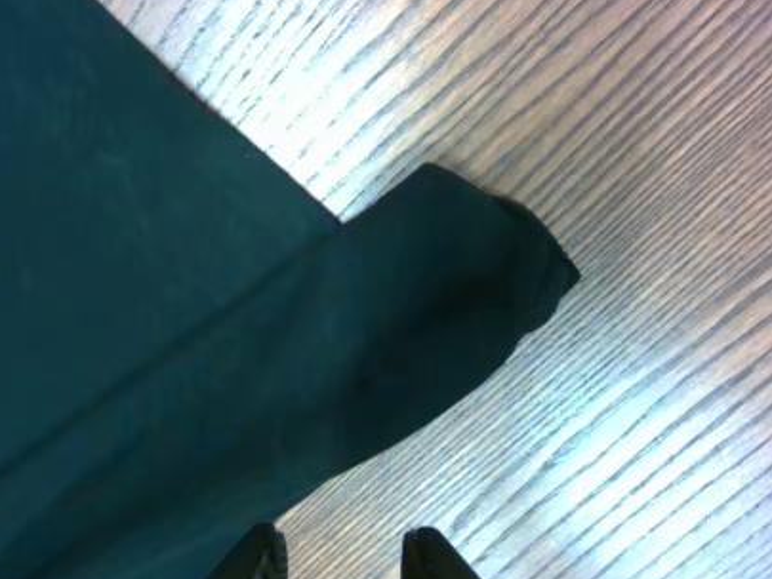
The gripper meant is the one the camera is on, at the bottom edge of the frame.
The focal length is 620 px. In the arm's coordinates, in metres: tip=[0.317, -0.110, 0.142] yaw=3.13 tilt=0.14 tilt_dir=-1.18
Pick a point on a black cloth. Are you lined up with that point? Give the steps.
Black cloth: at (82, 343)
Spot straight below the gripper: (365, 309)
Offset right in the picture: about -0.115 m
Offset up in the picture: about -0.017 m
Picture right, in the arm's axes = (cos(yaw), sin(yaw)) = (cos(3.13), sin(3.13)) = (-1.000, 0.012)
Picture up, in the arm's axes = (-sin(yaw), cos(yaw)) = (-0.012, -1.000)
Move = offset right * picture right + offset up * picture up = -0.115 * (-1.000, 0.012) + (-0.017) * (-0.012, -1.000) = (0.115, 0.016) m
Goal = tip + move = (0.317, -0.110) + (0.115, 0.016) = (0.432, -0.094) m
Distance to move = sqrt(0.115^2 + 0.016^2) = 0.116 m
Lined up (within 0.02 m)? 0.116 >= 0.02, so no
